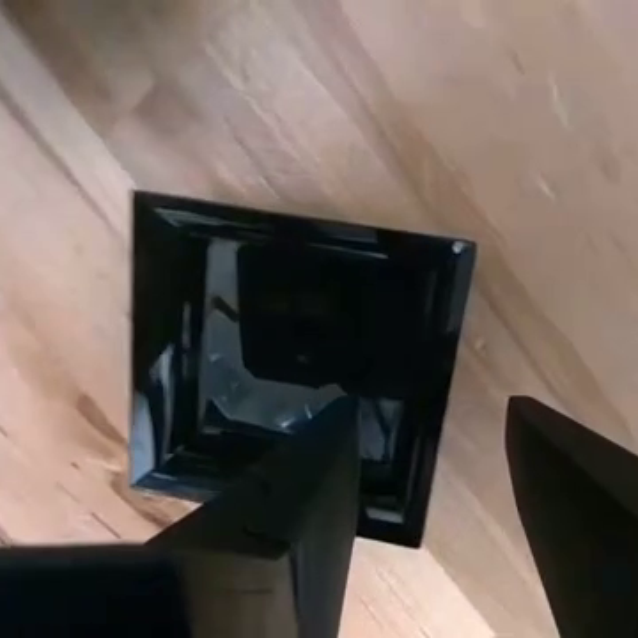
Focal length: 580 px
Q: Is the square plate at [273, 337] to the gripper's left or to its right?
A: Left
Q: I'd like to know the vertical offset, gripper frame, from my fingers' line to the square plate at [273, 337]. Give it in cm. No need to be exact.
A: 1 cm up
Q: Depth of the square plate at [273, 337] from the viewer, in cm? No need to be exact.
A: 12 cm
